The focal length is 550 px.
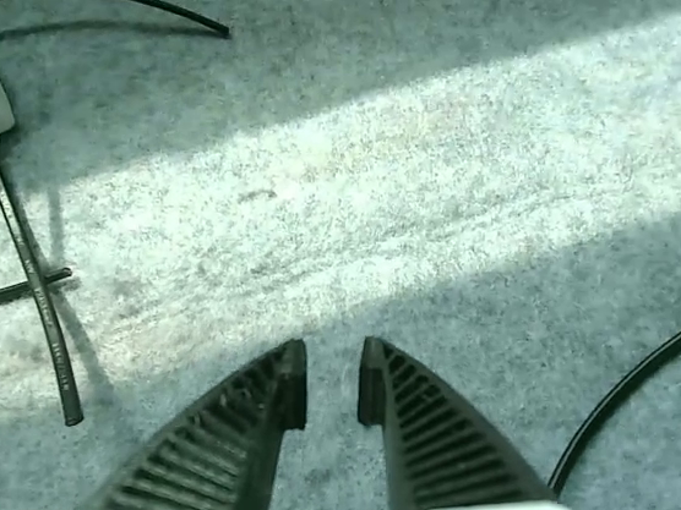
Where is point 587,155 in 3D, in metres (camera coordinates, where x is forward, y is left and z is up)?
(0.237, -0.107, 0.043)

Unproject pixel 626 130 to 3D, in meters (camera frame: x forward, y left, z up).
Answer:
(0.242, -0.126, 0.055)

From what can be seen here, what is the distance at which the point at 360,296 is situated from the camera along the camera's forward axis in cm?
21.2

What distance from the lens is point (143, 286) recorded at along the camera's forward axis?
211 millimetres

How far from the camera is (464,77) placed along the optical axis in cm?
24.9

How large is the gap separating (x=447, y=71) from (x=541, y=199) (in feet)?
0.241

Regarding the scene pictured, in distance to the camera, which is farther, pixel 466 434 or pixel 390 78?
pixel 390 78

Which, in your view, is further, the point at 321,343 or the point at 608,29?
the point at 608,29

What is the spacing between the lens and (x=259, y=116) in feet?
0.785

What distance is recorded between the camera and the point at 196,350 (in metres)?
0.203

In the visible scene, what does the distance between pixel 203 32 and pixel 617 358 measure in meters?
0.224

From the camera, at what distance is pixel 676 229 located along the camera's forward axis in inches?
8.88

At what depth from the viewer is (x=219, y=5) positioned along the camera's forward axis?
0.261 metres

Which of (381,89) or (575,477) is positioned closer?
(575,477)

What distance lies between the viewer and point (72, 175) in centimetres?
22.7

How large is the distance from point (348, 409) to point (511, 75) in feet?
0.543

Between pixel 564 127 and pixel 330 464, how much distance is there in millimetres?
171
